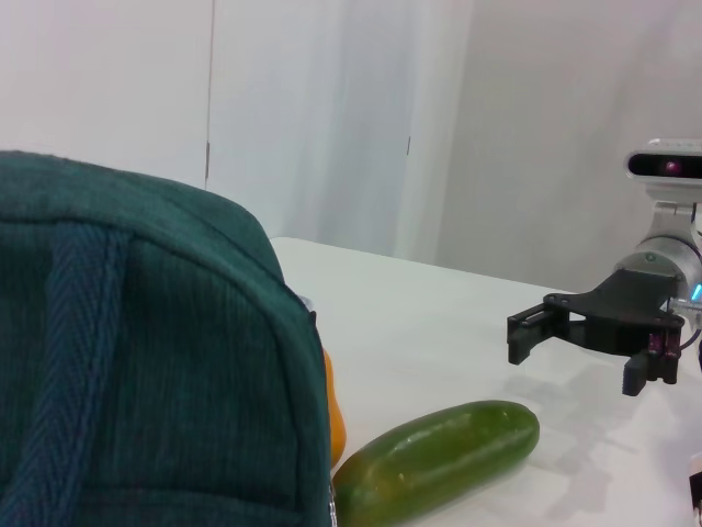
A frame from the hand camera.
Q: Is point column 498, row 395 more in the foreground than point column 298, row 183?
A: Yes.
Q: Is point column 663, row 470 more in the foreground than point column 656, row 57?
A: Yes.
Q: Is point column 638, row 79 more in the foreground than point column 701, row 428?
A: No.
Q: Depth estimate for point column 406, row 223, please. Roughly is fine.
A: Roughly 58 inches.
